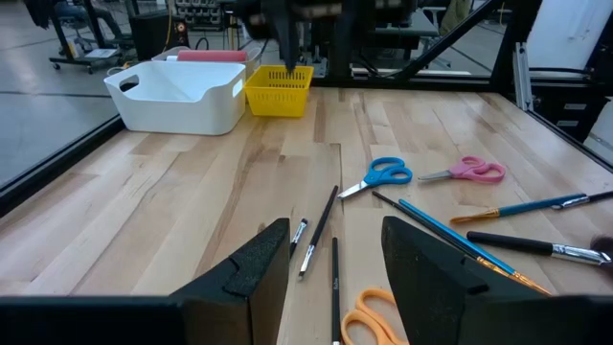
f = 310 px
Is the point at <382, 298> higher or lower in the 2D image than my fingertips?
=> Lower
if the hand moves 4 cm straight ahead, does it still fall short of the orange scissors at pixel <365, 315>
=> Yes
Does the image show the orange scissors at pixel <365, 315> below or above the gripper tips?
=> Below
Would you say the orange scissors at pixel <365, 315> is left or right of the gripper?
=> Right
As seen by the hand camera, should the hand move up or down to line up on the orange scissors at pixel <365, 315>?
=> Down
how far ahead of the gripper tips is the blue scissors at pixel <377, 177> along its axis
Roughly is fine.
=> About 27 cm
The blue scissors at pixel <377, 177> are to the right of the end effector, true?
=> Yes
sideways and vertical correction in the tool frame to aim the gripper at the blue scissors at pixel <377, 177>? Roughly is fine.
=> Right: 7 cm; down: 8 cm
